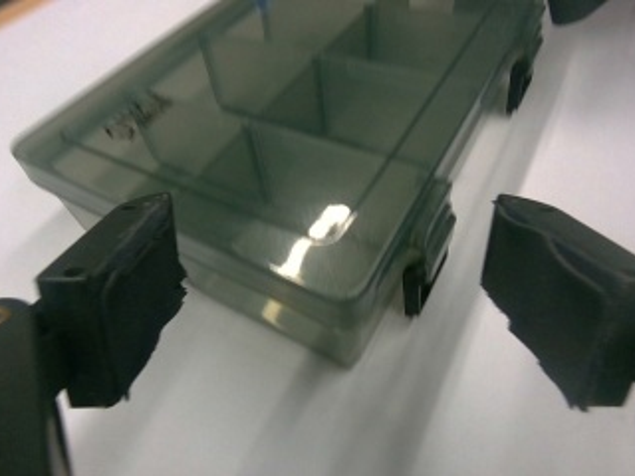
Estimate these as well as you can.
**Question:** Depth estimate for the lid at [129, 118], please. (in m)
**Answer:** 0.151 meters.

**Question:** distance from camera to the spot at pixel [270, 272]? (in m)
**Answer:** 0.103 meters.

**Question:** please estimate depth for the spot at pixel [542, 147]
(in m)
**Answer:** 0.190 meters.

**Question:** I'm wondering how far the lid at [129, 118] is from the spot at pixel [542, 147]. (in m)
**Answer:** 0.169 meters.

